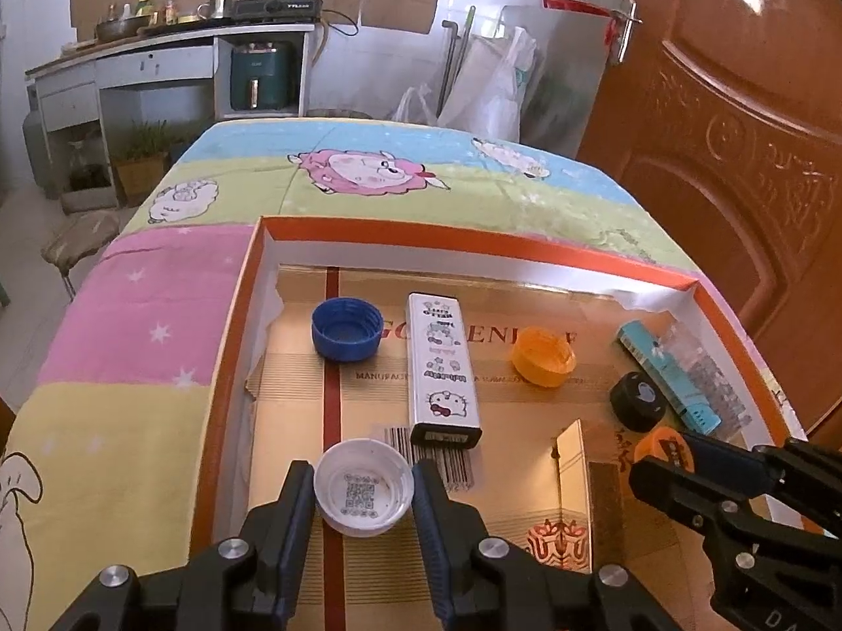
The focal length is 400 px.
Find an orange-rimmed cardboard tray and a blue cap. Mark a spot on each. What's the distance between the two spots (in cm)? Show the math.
Orange-rimmed cardboard tray: pixel (434, 229), depth: about 19.3 cm
Blue cap: pixel (345, 329), depth: about 17.0 cm
Gap across the image: about 6.9 cm
Depth gap = 19.3 - 17.0 = 2.3 cm
Distance = sqrt(gap across the image^2 + depth gap^2) = sqrt(6.9^2 + 2.3^2) = 7.3 cm
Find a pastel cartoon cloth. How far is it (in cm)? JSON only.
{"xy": [369, 167], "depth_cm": 31.8}
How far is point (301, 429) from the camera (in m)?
0.14
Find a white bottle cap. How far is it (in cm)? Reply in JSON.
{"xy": [363, 496], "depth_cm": 12.2}
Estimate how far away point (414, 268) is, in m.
0.21
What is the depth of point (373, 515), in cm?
11.9
